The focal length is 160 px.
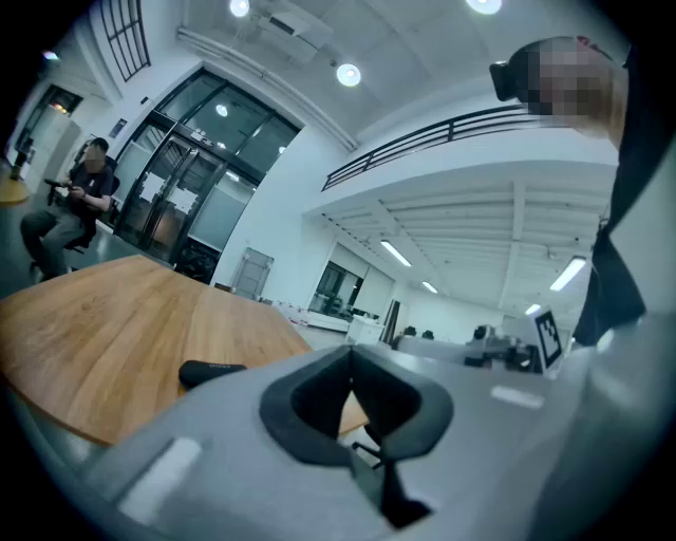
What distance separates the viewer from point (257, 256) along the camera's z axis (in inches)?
114.61

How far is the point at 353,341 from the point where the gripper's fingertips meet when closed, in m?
4.050

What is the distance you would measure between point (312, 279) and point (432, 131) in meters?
3.658

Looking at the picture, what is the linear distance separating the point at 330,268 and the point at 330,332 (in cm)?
173.4

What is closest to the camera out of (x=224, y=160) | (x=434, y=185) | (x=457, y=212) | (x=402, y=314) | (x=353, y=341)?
(x=434, y=185)

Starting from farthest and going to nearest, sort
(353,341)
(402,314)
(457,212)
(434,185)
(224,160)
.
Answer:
1. (402,314)
2. (353,341)
3. (224,160)
4. (457,212)
5. (434,185)

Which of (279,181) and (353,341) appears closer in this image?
(279,181)

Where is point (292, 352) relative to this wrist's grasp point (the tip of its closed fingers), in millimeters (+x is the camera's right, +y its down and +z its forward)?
(-217, 282, 459)

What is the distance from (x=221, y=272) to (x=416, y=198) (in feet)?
11.560

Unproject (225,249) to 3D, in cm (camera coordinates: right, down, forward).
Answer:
(-228.3, -34.4, 261.2)

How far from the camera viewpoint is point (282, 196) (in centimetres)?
309.0

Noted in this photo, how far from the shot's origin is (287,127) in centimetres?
310.5

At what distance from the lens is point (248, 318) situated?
682mm

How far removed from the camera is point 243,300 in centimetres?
88.3

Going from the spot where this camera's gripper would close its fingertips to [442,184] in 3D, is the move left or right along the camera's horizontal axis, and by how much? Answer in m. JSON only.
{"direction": "right", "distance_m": 1.010}

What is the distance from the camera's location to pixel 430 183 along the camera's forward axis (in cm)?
135.0

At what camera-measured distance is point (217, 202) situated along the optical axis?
260.5cm

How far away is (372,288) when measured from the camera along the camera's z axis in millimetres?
5159

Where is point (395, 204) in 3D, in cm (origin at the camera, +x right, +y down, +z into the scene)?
(74.5, -93.7, 219.5)

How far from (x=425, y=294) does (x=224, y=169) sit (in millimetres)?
6713

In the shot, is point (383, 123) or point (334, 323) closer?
point (383, 123)

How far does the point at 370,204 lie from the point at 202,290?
88.48 inches

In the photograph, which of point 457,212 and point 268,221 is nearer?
point 457,212

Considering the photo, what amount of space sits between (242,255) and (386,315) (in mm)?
4790

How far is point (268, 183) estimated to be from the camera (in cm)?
289.9

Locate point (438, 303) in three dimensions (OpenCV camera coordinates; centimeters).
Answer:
(316.1, 121.5, 483.9)

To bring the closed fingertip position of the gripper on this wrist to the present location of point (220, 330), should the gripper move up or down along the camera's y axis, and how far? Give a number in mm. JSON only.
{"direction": "down", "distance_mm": 169}
